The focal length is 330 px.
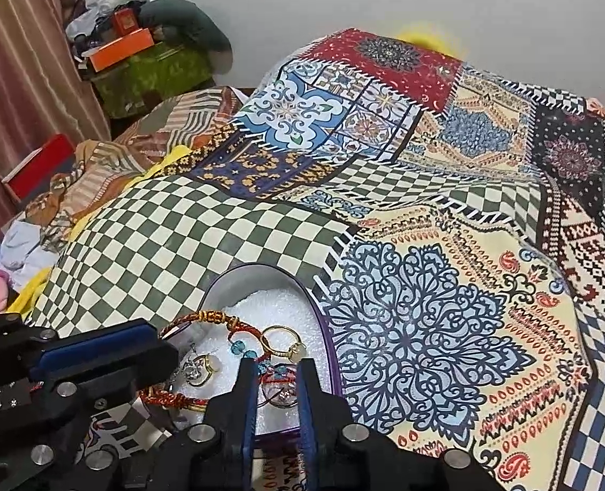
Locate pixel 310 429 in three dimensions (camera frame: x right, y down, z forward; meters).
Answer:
(0.003, 0.048, 0.077)

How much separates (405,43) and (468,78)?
147mm

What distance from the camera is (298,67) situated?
0.441 meters

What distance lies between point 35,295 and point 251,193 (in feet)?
1.600

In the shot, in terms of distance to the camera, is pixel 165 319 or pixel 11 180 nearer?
pixel 165 319

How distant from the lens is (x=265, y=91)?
412mm

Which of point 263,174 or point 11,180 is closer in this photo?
point 263,174

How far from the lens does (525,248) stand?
0.196 meters

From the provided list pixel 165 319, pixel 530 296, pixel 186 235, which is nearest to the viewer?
pixel 530 296

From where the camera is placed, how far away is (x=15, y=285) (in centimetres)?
48.9

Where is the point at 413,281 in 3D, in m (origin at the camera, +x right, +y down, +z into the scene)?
(0.067, 0.020, 0.190)

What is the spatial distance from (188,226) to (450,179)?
0.260m

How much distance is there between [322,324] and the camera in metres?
0.148

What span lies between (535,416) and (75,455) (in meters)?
0.183

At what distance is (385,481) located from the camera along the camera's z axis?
5.7cm

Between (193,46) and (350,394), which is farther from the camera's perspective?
(193,46)

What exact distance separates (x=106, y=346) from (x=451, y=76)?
593mm

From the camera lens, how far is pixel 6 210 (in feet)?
3.745

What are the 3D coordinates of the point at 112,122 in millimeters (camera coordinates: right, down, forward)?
(-994, -701, 1497)

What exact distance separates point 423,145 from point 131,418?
42.5 centimetres

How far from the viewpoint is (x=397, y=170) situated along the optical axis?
0.345m

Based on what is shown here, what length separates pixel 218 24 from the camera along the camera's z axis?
4.294 feet

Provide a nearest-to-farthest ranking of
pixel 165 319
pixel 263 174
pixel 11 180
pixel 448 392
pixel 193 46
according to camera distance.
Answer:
pixel 448 392 < pixel 165 319 < pixel 263 174 < pixel 11 180 < pixel 193 46
